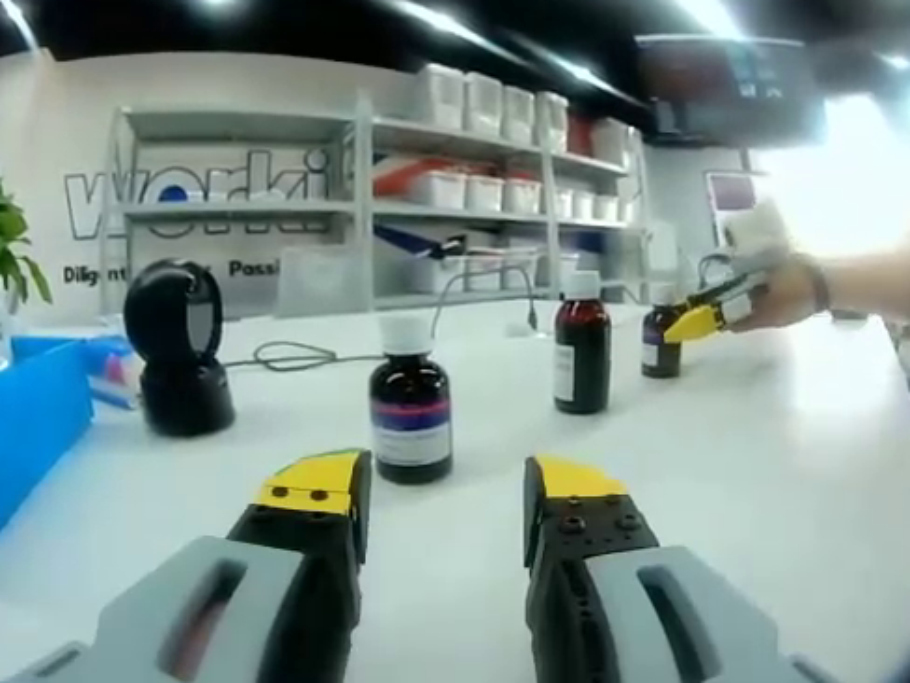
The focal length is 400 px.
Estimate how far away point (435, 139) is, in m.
2.60
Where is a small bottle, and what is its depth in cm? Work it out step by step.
Location: (411, 385)
Opposite edges: (370, 401), (448, 397)
Apparent span = sqrt((448 - 370)**2 + (401 - 397)**2) = 78 px
Real span ~ 4.3 cm
Distance = focal length * real span / apparent span = 400 * 4.3 / 78 = 22.1 cm
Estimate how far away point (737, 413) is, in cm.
24.3
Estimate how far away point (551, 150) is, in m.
2.88
